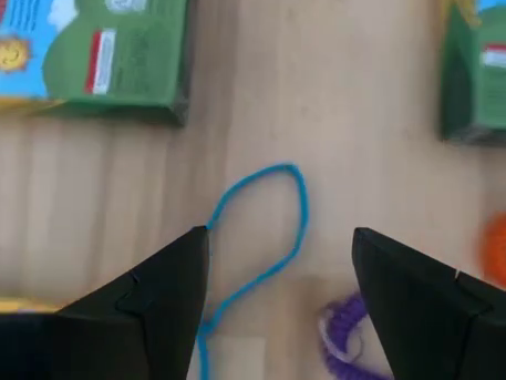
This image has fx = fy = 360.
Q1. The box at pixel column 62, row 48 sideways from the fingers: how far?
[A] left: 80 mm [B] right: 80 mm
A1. [A]

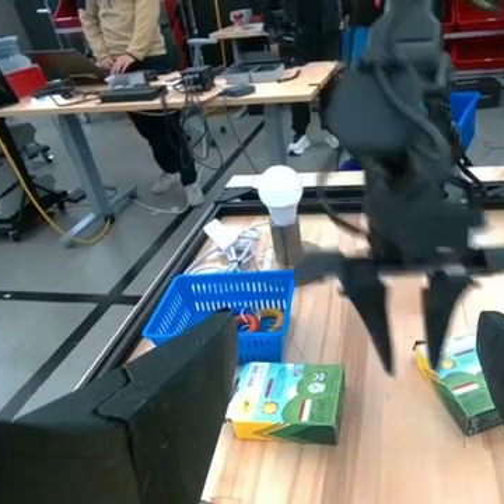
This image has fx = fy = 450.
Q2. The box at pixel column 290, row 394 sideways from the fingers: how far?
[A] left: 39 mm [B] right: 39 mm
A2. [A]

